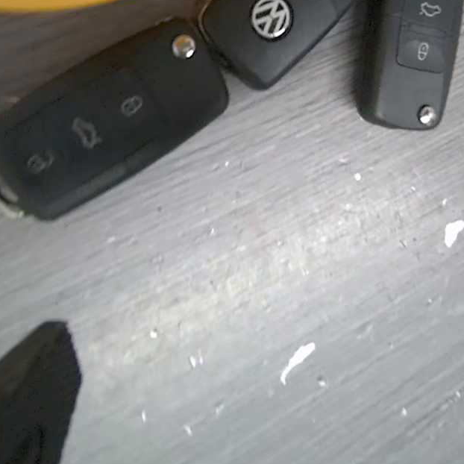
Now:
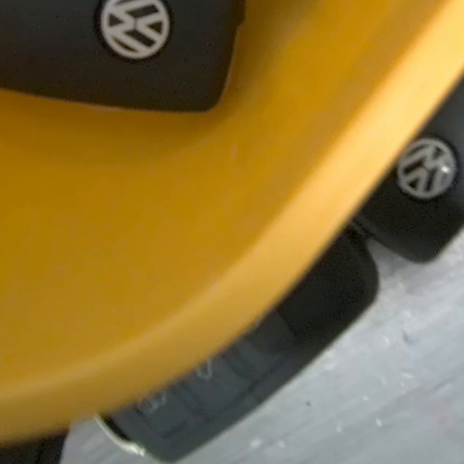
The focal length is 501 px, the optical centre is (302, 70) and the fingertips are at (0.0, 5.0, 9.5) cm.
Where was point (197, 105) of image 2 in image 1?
out of view
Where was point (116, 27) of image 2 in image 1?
out of view
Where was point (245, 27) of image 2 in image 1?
out of view
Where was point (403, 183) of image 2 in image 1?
[255, 24]
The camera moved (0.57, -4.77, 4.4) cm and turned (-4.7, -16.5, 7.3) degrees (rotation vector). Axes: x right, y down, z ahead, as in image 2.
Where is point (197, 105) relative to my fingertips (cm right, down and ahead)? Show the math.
Match in image 1: out of view, so can't triangulate
Depth by eye ≈ 9.4 cm
Right of the camera = (x - centre x) * depth / focal length = (197 - 302) * 9.4 / 501 = -2.0 cm
Down from the camera = (y - centre y) * depth / focal length = (105 - 70) * 9.4 / 501 = 0.7 cm
Offset = (right, down, depth) - fingertips = (-2.0, 0.7, 9.4) - (0.0, 5.0, 9.5) = (-2.0, -4.3, -0.1) cm
Would the fingertips close on that exact spot? no
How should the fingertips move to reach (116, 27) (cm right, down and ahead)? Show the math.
Match in image 1: out of view, so can't triangulate
Depth by eye ≈ 9.1 cm
Right of the camera = (x - centre x) * depth / focal length = (116 - 302) * 9.1 / 501 = -3.4 cm
Down from the camera = (y - centre y) * depth / focal length = (27 - 70) * 9.1 / 501 = -0.8 cm
Offset = (right, down, depth) - fingertips = (-3.4, -0.8, 9.1) - (0.0, 5.0, 9.5) = (-3.4, -5.8, -0.4) cm
Would the fingertips close on that exact spot? no
